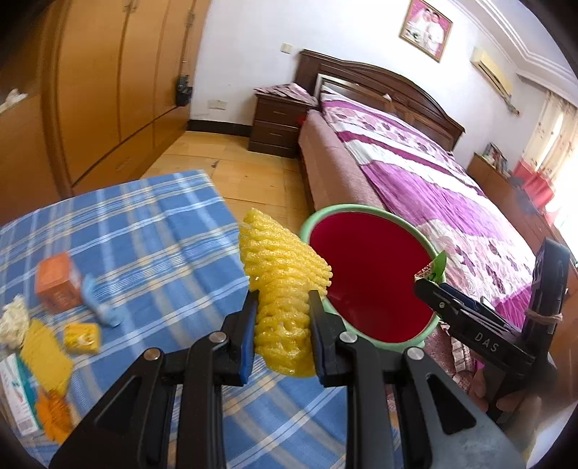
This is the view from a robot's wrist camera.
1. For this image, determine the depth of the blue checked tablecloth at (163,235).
10.2 inches.
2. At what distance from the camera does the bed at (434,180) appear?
39.0 inches.
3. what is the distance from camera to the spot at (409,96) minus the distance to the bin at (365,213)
50.6 inches.
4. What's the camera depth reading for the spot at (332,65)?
58.9 inches.
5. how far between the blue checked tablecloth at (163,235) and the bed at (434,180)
49.4 inches.
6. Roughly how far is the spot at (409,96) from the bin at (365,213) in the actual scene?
87.0 inches.
